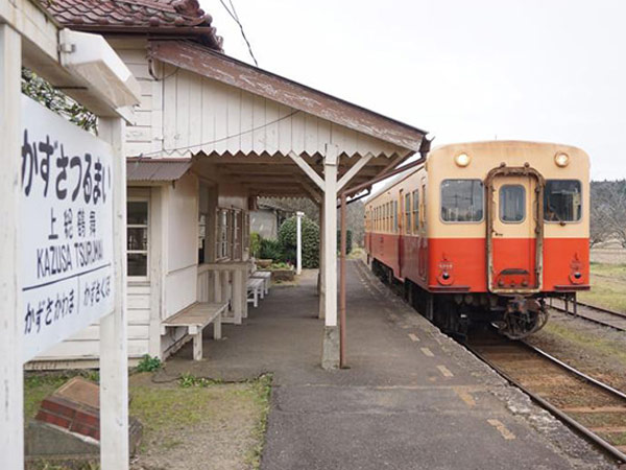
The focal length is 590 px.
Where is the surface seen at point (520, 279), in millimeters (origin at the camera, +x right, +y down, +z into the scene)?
(3071, 657, 8750)

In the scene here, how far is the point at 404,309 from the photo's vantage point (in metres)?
11.7

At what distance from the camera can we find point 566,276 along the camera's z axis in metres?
8.74

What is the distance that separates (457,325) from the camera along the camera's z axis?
1009 centimetres

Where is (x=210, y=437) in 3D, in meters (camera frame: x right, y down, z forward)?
(-0.82, 1.61, 4.70)

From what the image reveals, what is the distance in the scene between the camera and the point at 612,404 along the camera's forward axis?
6664 mm

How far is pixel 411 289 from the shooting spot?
12711 millimetres

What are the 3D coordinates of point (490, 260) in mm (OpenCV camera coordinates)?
(2626, 377, 8711)

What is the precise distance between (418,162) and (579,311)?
8.97 meters

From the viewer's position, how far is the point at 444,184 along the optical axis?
8.84 meters

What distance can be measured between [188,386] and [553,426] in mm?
3514

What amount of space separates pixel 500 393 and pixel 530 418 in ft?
2.42

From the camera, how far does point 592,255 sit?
4006 cm

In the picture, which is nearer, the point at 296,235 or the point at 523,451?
the point at 523,451

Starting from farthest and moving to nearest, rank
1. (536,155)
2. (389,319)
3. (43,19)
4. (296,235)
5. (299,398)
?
(296,235) → (389,319) → (536,155) → (299,398) → (43,19)

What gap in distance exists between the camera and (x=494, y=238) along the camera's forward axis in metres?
8.76

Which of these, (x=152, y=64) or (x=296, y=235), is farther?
(x=296, y=235)

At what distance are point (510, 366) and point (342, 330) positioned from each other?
3158 millimetres

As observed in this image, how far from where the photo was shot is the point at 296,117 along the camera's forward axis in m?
6.75

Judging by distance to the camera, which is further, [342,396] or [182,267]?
[182,267]

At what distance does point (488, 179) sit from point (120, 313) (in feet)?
21.9

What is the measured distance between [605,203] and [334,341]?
3729cm

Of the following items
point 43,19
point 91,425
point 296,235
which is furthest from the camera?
point 296,235
